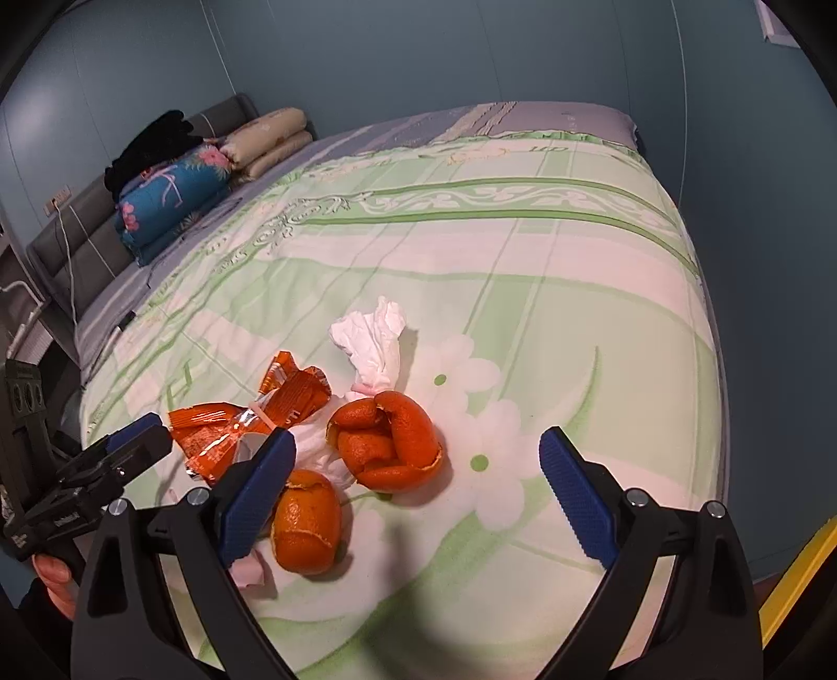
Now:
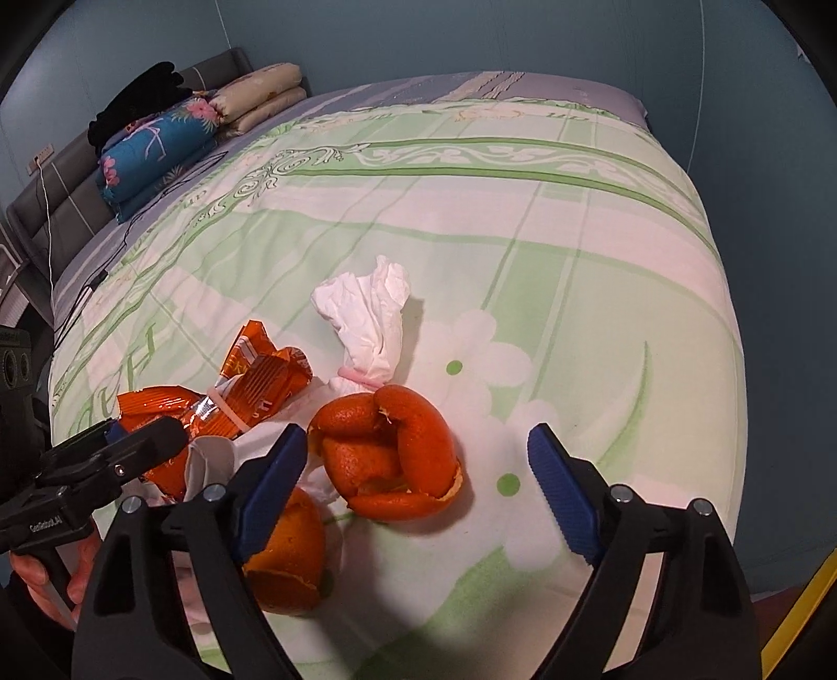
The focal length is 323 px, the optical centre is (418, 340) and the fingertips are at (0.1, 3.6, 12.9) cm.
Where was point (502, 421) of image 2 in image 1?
[475, 416]
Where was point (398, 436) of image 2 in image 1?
[391, 425]
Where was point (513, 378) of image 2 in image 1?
[485, 384]
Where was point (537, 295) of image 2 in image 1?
[507, 318]
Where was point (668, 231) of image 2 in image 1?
[631, 248]
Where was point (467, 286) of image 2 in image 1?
[452, 315]
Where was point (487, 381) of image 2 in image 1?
[465, 388]
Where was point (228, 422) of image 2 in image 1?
[266, 427]
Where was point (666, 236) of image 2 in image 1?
[627, 253]
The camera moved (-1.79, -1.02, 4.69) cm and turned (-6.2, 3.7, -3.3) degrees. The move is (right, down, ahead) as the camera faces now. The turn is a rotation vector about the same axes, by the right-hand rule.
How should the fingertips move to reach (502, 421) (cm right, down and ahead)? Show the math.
Same point in image 1: (475, 416)
Lens distortion: small
Without the rotation = (475, 416) rotated by (6.2, -3.7, 3.3) degrees = (449, 382)
Disparity in x = 449 - 502 = -53 px
Pixels from centre = 449 - 418 = 31 px
Depth = (focal length * move right - pixels from centre * move ahead) / disparity = (323 * (-1.79) - 31 * 4.69) / (-53) = (-578.17 - 145.39) / (-53) = -723.56 / (-53) = 13.7 cm
Right of the camera ≈ 3.7 cm
Down from the camera ≈ 3.6 cm
Offset = (right, down, depth) - fingertips = (3.7, 3.6, 13.7) - (0.1, 3.6, 12.9) = (3.6, 0.0, 0.8) cm
Would closing now pinch that exact spot? maybe
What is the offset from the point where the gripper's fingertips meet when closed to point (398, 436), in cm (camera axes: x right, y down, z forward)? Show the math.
Same point in image 1: (391, 425)
Lens distortion: small
Without the rotation = (391, 425) rotated by (6.2, -3.7, 3.3) degrees = (367, 387)
Disparity in y = 387 - 436 = -49 px
Pixels from centre = 387 - 340 = 47 px
Depth = (focal length * move down - pixels from centre * move ahead) / disparity = (323 * (-1.02) - 47 * 4.69) / (-49) = (-329.46 - 220.43) / (-49) = -549.89 / (-49) = 11.2 cm
Right of the camera ≈ -0.7 cm
Down from the camera ≈ 3.5 cm
Offset = (right, down, depth) - fingertips = (-0.7, 3.5, 11.2) - (0.1, 3.6, 12.9) = (-0.8, -0.1, -1.7) cm
Would closing now pinch that exact spot? yes
